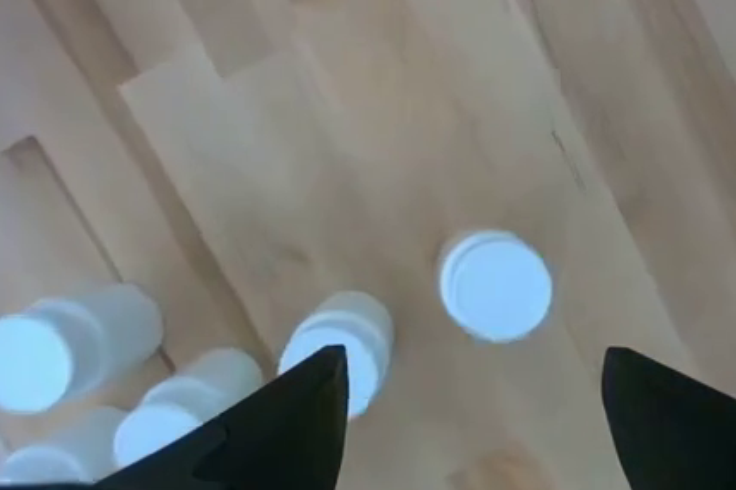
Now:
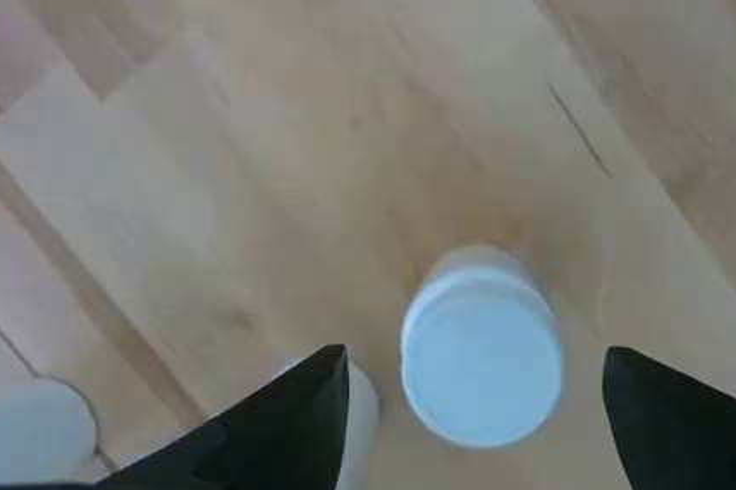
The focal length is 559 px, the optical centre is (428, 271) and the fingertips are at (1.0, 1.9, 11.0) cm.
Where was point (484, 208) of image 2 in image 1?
[492, 200]
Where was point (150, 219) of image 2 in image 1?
[241, 169]
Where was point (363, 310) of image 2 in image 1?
[392, 261]
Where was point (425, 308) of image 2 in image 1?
[458, 257]
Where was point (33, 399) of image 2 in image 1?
[113, 303]
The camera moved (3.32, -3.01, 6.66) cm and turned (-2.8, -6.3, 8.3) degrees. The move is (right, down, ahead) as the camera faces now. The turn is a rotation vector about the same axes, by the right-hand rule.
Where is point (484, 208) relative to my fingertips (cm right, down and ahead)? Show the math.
Match in image 1: (492, 200)
Lens distortion: small
Without the rotation = (492, 200) rotated by (2.8, 6.3, -8.3) degrees = (543, 157)
Disparity in x = 543 − 484 = 59 px
Pixels from centre = 543 − 428 = 115 px
Depth = (focal length × move right − pixels from centre × move ahead) / disparity = (559 × 3.32 − 115 × 6.66) / 59 = (1855.88 − 765.9) / 59 = 1089.98 / 59 = 18.5 cm
Right of the camera = (x − centre x) × depth / focal length = (484 − 428) × 18.5 / 559 = 1.9 cm
Down from the camera = (y − centre y) × depth / focal length = (208 − 271) × 18.5 / 559 = -2.1 cm
From the fingertips = (right, down, depth) − fingertips = (1.9, -2.1, 18.5) − (1.0, 1.9, 11.0) = (0.9, -4.0, 7.5) cm
Between the fingers? no
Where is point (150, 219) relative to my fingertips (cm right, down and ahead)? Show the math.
Match in image 1: (241, 169)
Lens distortion: small
Without the rotation = (241, 169) rotated by (2.8, 6.3, -8.3) degrees = (291, 167)
Disparity in x = 291 − 150 = 141 px
Pixels from centre = 291 − 428 = -137 px
Depth = (focal length × move right − pixels from centre × move ahead) / disparity = (559 × 3.32 − (-137) × 6.66) / 141 = (1855.88 − (-912.42)) / 141 = 2768.3 / 141 = 19.6 cm
Right of the camera = (x − centre x) × depth / focal length = (150 − 428) × 19.6 / 559 = -9.7 cm
Down from the camera = (y − centre y) × depth / focal length = (219 − 271) × 19.6 / 559 = -1.8 cm
From the fingertips = (right, down, depth) − fingertips = (-9.7, -1.8, 19.6) − (1.0, 1.9, 11.0) = (-10.7, -3.7, 8.6) cm
Between the fingers? no
